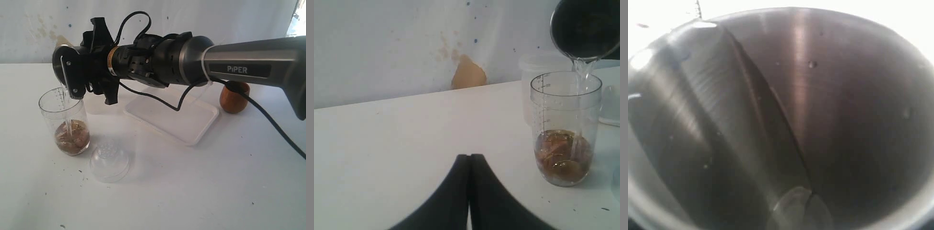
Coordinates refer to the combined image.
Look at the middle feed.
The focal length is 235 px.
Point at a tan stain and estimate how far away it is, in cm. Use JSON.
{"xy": [468, 74], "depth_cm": 72.1}
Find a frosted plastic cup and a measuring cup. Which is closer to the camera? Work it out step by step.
Frosted plastic cup: at (535, 67), depth ≈ 41.7 cm
Measuring cup: at (565, 130), depth ≈ 29.3 cm
Compare the depths: 29.3 < 41.7
Answer: measuring cup
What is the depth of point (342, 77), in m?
0.69
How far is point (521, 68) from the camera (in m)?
0.45
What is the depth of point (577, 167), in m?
0.32
